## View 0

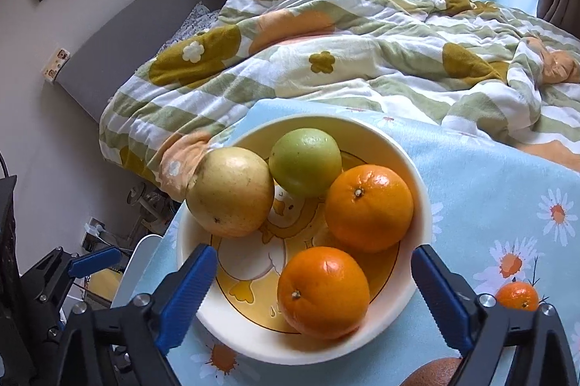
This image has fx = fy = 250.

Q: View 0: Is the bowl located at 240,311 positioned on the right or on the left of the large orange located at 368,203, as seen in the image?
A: left
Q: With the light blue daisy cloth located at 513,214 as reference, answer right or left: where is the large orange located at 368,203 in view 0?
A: left
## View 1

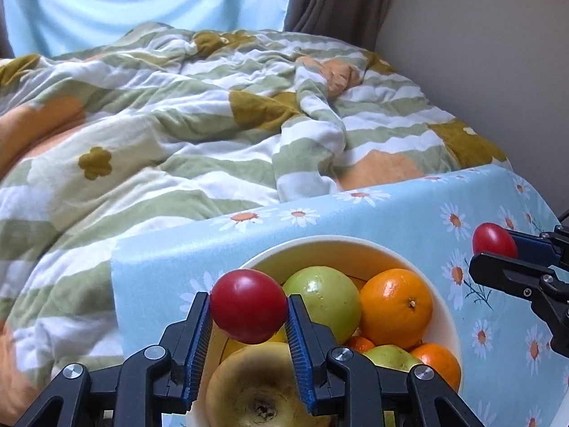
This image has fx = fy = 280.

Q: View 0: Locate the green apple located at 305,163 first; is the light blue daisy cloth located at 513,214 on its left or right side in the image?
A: right
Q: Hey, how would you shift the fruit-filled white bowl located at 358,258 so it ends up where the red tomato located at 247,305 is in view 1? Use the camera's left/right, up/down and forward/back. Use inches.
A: left 3.2 inches, down 0.3 inches, back 3.6 inches
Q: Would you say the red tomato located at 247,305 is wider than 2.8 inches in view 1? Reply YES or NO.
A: NO
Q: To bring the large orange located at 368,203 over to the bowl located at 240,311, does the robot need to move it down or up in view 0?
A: down
